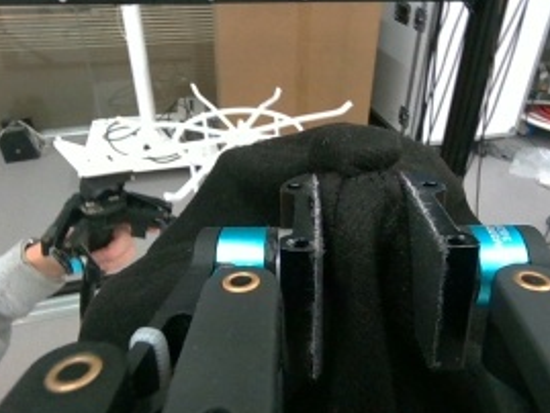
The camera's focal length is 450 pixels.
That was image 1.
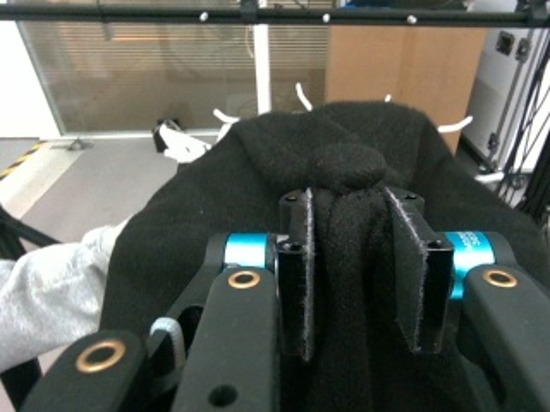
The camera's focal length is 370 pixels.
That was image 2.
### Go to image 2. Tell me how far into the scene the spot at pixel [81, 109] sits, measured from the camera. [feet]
8.9

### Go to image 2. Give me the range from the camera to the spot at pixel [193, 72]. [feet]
8.4

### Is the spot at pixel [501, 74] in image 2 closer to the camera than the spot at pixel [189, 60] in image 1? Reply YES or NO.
YES

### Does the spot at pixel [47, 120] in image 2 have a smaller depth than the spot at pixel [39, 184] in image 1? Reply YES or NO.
NO

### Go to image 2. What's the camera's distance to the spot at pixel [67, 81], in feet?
8.6

